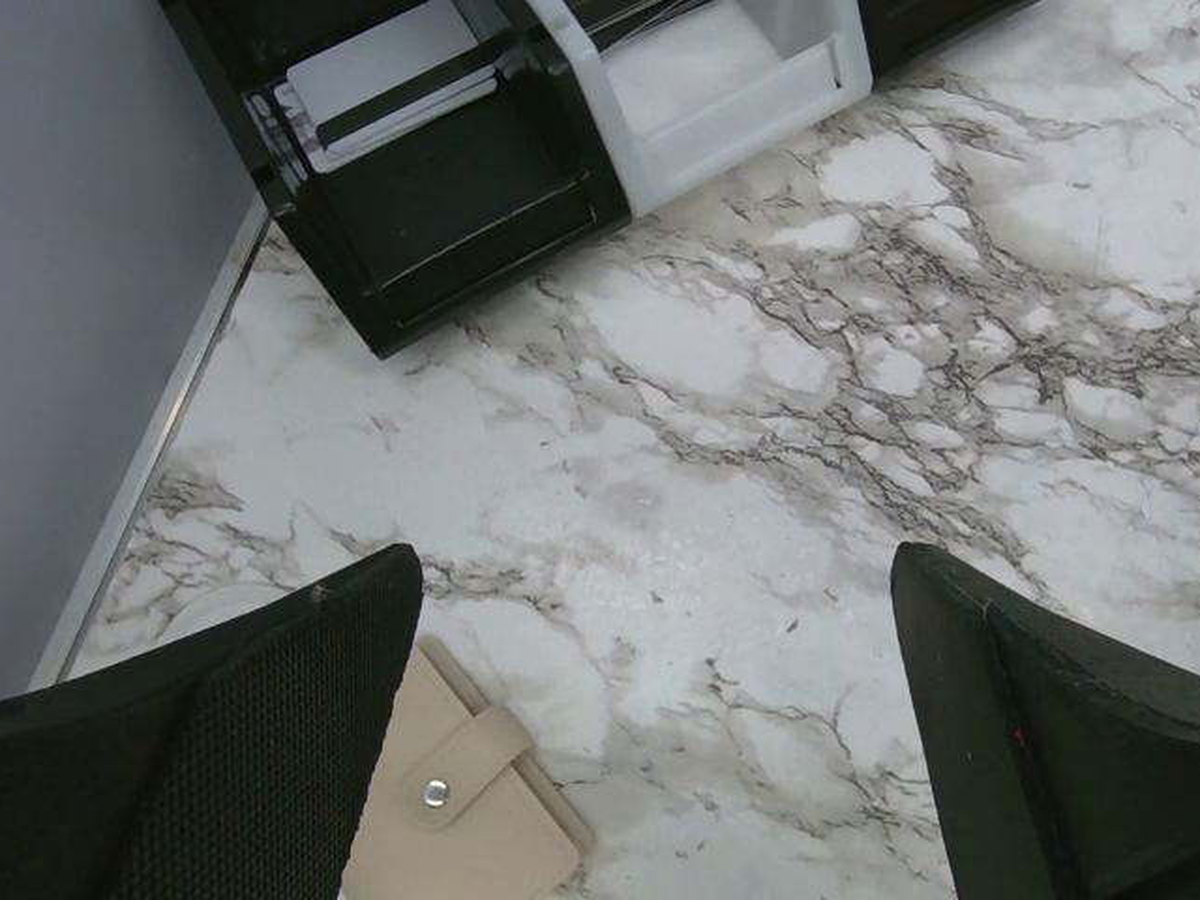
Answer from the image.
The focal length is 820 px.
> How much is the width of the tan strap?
roughly 22 millimeters
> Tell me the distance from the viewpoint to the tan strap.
roughly 291 millimeters
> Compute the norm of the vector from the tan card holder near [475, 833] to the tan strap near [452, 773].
roughly 23 millimeters
